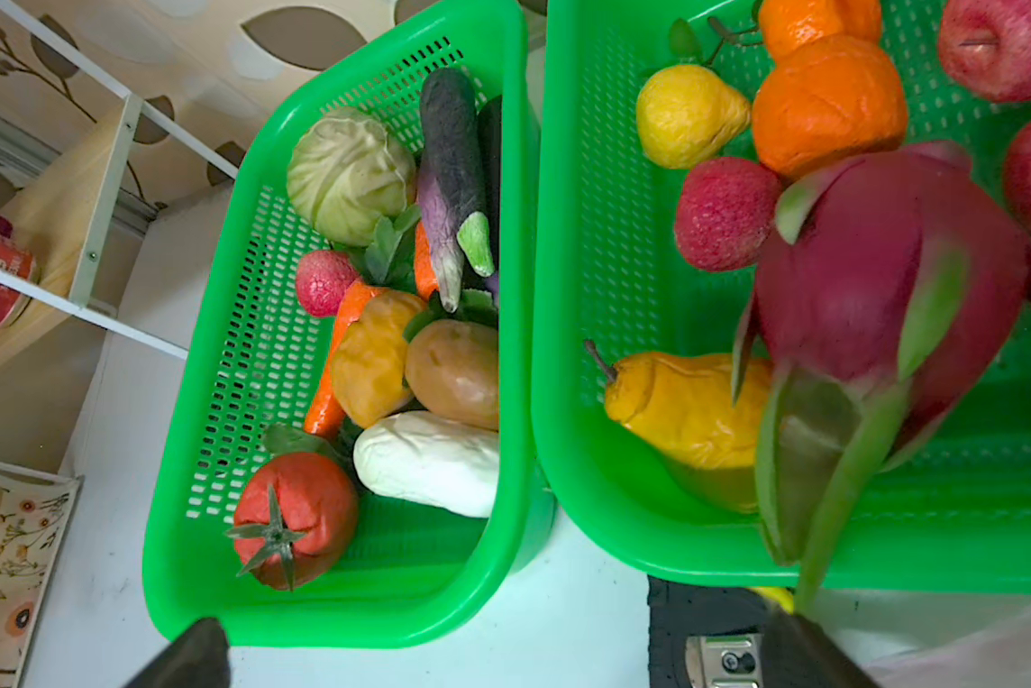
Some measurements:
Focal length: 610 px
### If this picture were projected onto a screen, which side would the green cabbage be on for the audience in front: right or left?
Left.

### To slide the green cabbage away from the centre of the photo, which side of it should you push on, right or left?
Right.

